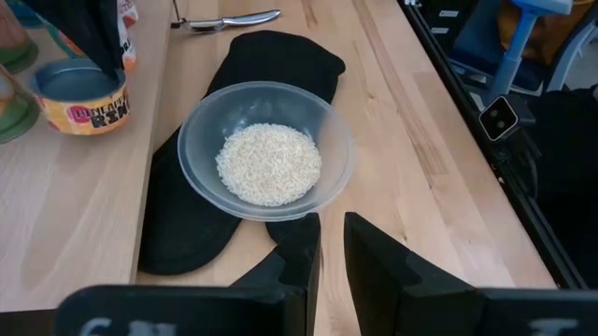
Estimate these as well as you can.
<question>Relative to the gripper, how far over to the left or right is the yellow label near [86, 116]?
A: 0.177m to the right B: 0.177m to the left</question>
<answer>B</answer>
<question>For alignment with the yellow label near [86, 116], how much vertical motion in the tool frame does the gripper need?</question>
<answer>0.016m up</answer>
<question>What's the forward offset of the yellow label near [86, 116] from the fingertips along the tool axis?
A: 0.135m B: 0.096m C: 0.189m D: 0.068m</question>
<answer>A</answer>
